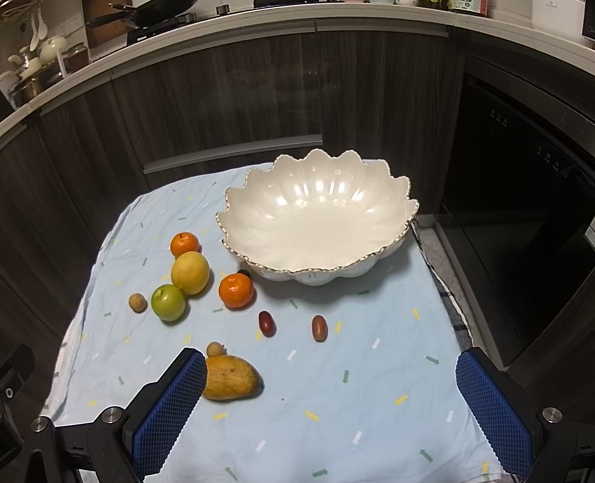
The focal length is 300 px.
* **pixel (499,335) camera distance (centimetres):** 65.9
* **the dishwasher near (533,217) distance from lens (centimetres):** 49.4
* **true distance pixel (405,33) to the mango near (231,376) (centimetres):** 85.3
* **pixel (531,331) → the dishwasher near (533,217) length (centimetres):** 26.2
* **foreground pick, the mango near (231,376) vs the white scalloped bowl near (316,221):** mango
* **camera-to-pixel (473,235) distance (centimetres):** 79.0
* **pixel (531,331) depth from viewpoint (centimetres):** 51.6
